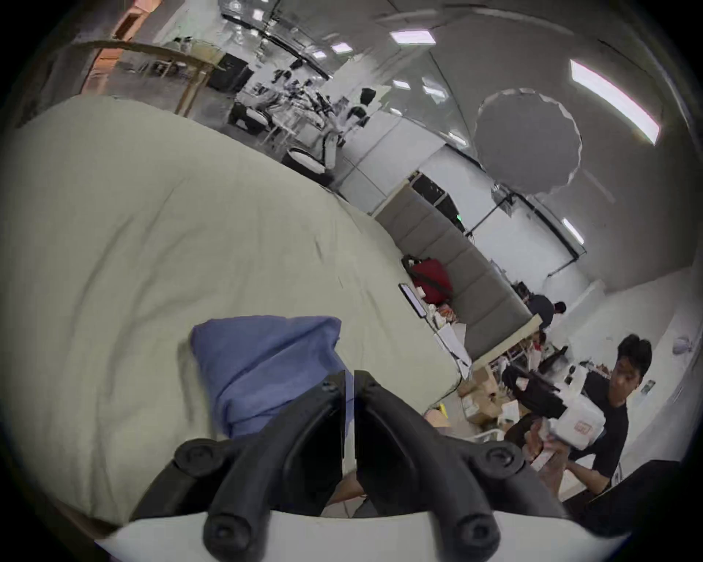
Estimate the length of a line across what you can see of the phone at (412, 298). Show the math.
True size ≈ 16.5 cm
Opposite edges: (402, 283), (425, 317)
Apparent size = sqrt((425 - 402)^2 + (317 - 283)^2) = 41 px
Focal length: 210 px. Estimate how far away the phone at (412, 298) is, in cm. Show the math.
Depth = focal length * true size / apparent size = 210 * 16.5 / 41 = 84.5 cm
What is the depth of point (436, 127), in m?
6.84
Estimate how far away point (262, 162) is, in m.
0.73
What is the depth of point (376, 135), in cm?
305.2
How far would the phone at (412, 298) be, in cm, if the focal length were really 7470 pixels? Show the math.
Depth = focal length * true size / apparent size = 7470 * 16.5 / 41 = 3006.2 cm
